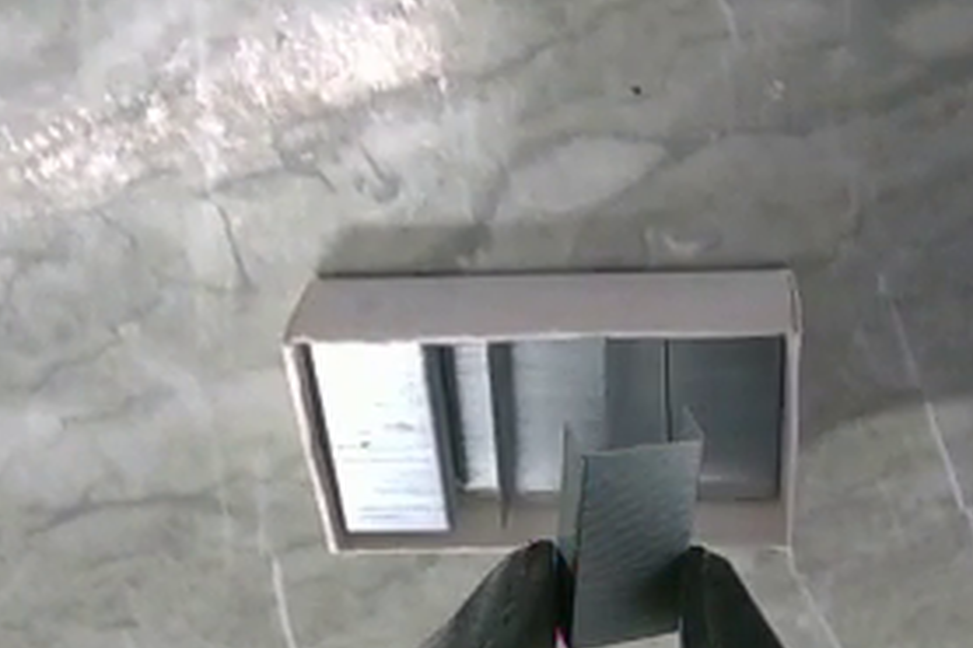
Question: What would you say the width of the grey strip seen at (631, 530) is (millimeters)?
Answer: 14 millimeters

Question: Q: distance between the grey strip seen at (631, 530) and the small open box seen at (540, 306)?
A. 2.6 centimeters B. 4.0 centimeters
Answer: A.

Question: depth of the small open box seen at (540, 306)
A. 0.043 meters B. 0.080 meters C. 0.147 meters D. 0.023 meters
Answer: C.

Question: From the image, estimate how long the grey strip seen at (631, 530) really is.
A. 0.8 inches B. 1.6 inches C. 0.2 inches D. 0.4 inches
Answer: A.

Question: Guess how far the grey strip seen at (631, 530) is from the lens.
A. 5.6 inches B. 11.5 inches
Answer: A.

